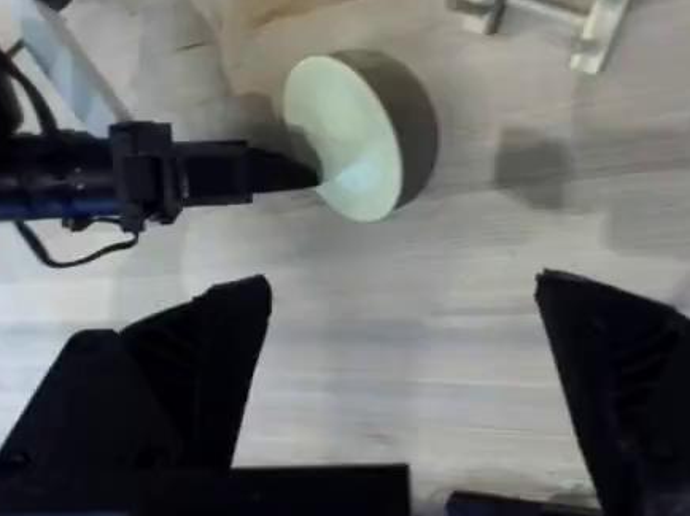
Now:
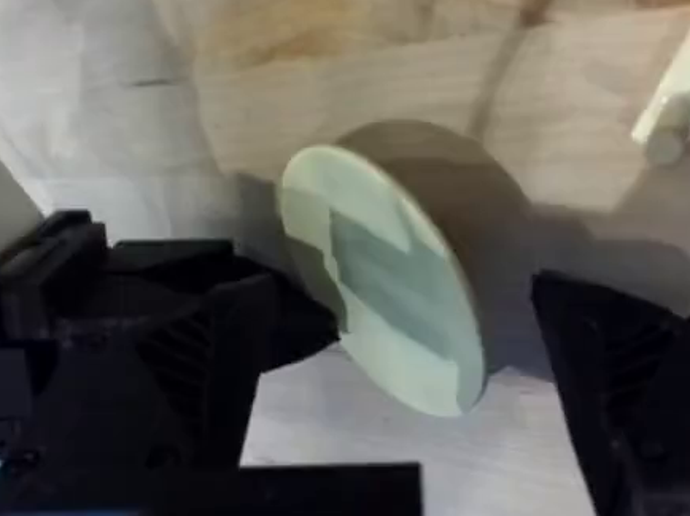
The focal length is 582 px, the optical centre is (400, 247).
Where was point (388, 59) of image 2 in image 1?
[338, 10]
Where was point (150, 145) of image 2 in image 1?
[189, 88]
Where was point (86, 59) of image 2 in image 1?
[144, 37]
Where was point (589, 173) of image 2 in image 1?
[449, 58]
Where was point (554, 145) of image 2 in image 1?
[430, 45]
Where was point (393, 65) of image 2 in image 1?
[341, 14]
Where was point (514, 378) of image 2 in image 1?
[426, 193]
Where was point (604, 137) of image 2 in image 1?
[454, 37]
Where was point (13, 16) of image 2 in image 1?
[91, 15]
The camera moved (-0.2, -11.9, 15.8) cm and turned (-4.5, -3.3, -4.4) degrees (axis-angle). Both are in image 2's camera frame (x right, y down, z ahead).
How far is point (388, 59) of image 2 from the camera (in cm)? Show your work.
Same point in image 1: (338, 10)
Lens distortion: small
With the camera's turn undone = (338, 10) rotated by (4.5, 3.3, 4.4) degrees = (391, -47)
Parallax in y = -47 - 59 = -106 px
Pixels from centre = -47 - 247 = -294 px
Depth = (focal length × move down - pixels from centre × move ahead) / parallax = (582 × (-11.9) - (-294) × 15.8) / (-106) = (-6925.8 - (-4645.2)) / (-106) = -2280.6 / (-106) = 21.5 cm
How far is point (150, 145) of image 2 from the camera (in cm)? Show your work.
Same point in image 1: (189, 88)
Lens distortion: small
With the camera's turn undone = (189, 88) rotated by (4.5, 3.3, 4.4) degrees = (236, 26)
Parallax in y = 26 - 145 = -119 px
Pixels from centre = 26 - 247 = -221 px
Depth = (focal length × move down - pixels from centre × move ahead) / parallax = (582 × (-11.9) - (-221) × 15.8) / (-119) = (-6925.8 - (-3491.8)) / (-119) = -3434 / (-119) = 28.9 cm
